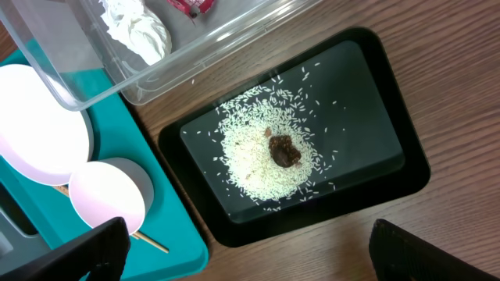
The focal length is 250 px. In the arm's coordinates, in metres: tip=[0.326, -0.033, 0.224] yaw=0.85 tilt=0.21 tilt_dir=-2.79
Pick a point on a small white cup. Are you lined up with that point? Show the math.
Small white cup: pixel (112, 192)
Spot straight below the gripper: (284, 108)
Error right in the image ≈ -0.253 m
Error up in the image ≈ -0.139 m
Image right, in the arm's axes = (cos(yaw), sin(yaw)) = (cos(0.85), sin(0.85)) = (0.660, 0.751)
Image up, in the arm's axes = (-sin(yaw), cos(yaw)) = (-0.751, 0.660)
Move = error right · image right + error up · image up = -0.253 · (0.660, 0.751) + (-0.139) · (-0.751, 0.660) = (-0.063, -0.282) m
Goal = tip + move = (0.326, -0.033) + (-0.063, -0.282) = (0.263, -0.315) m
Distance to move = √((-0.063)² + (-0.282)²) = 0.289 m
Lined up (within 0.02 m)? 0.289 ≥ 0.02, so no
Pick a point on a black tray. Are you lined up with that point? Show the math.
Black tray: pixel (379, 171)
Spot straight below the gripper: (284, 108)
Error right in the image ≈ 0.120 m
Error up in the image ≈ -0.072 m
Image right, in the arm's axes = (cos(yaw), sin(yaw)) = (cos(0.85), sin(0.85)) = (0.660, 0.751)
Image up, in the arm's axes = (-sin(yaw), cos(yaw)) = (-0.751, 0.660)
Move = error right · image right + error up · image up = 0.120 · (0.660, 0.751) + (-0.072) · (-0.751, 0.660) = (0.133, 0.043) m
Goal = tip + move = (0.326, -0.033) + (0.133, 0.043) = (0.459, 0.010) m
Distance to move = √(0.133² + 0.043²) = 0.140 m
Lined up (within 0.02 m)? 0.140 ≥ 0.02, so no
